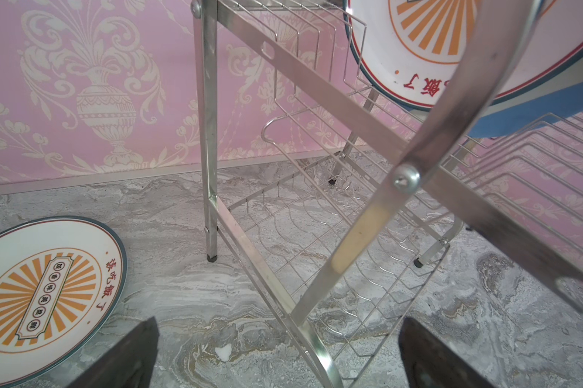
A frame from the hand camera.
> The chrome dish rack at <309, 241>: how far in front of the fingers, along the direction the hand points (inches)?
12.3 in
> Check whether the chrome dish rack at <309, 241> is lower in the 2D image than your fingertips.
No
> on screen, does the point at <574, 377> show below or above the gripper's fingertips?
Below
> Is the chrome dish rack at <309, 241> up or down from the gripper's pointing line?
Down
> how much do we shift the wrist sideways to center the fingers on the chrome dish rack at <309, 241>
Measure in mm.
Right by 58 mm
